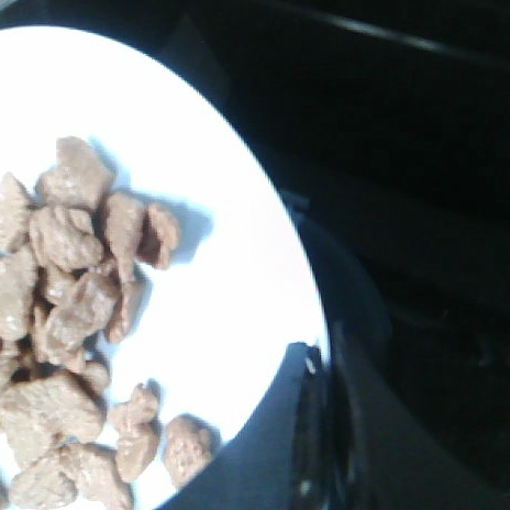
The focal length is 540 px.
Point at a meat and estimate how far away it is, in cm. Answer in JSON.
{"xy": [78, 183], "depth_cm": 15.0}
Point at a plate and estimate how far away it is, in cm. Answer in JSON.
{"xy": [236, 296], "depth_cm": 13.8}
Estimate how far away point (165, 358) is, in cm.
14.9
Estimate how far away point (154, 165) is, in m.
0.14
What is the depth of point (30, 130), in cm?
15.7
